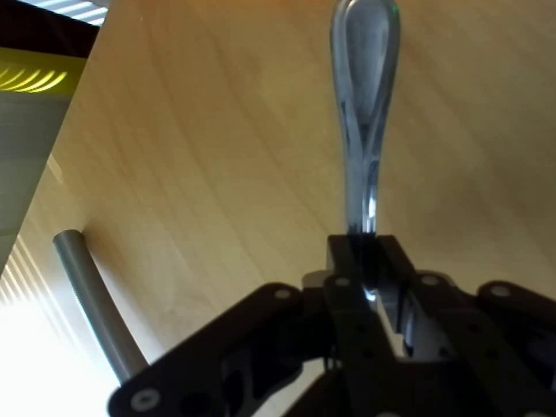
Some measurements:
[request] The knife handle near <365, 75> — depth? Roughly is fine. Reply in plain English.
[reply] Close to 0.15 m.
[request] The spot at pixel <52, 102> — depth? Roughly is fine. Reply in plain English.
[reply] Close to 0.95 m.
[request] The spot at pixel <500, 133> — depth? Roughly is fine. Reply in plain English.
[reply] Close to 0.16 m.
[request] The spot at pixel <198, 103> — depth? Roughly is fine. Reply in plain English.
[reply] Close to 0.25 m.
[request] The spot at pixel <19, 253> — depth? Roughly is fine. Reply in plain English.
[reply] Close to 0.44 m.
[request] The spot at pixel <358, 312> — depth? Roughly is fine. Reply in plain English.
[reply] Close to 0.10 m.
